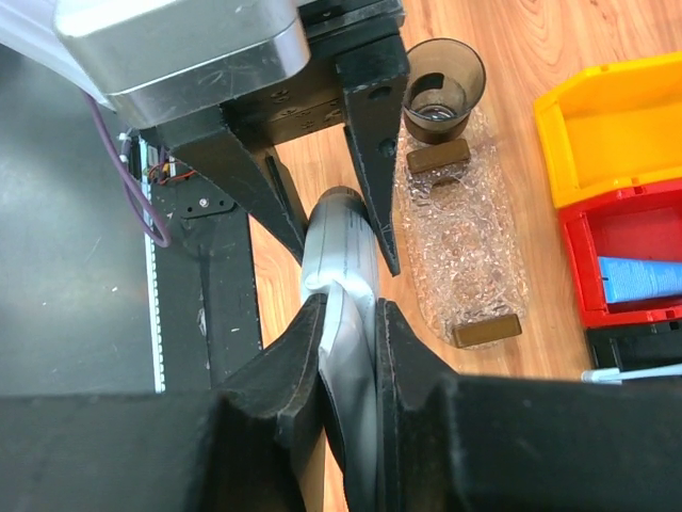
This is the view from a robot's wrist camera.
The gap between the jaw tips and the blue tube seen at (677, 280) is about 0.416 metres.
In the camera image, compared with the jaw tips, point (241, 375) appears lower.
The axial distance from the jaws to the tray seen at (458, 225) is 0.263 metres.
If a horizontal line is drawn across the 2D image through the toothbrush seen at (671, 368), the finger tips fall above it.
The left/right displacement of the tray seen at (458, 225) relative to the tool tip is 0.122 metres to the right.
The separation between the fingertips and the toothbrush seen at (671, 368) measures 0.412 metres.
